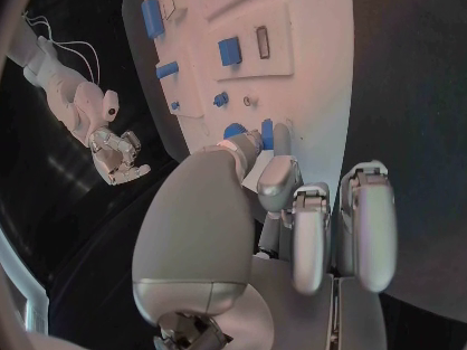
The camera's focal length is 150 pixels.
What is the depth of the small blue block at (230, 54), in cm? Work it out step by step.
Actual size ~ 2.1 cm
Endpoints: (227, 39), (232, 63)
Size in the image = sqrt((232 - 227)**2 + (63 - 39)**2) = 25 px
Depth = focal length * actual size / size in the image = 150 * 2.1 / 25 = 12.6 cm
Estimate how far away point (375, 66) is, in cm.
8.2
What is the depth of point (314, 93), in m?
0.127
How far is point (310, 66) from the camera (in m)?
0.117
